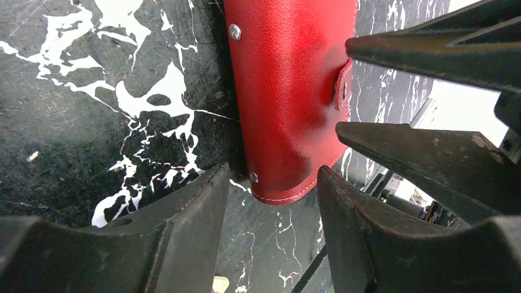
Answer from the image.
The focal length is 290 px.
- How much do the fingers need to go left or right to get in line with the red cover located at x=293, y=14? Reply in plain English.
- Seen from the wrist camera, the red cover located at x=293, y=14 is offset from the fingertips by 0.9 centimeters right.
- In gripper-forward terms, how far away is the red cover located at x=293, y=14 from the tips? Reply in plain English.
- The red cover located at x=293, y=14 lies ahead of the gripper tips, along the gripper axis, by 2.2 centimeters.
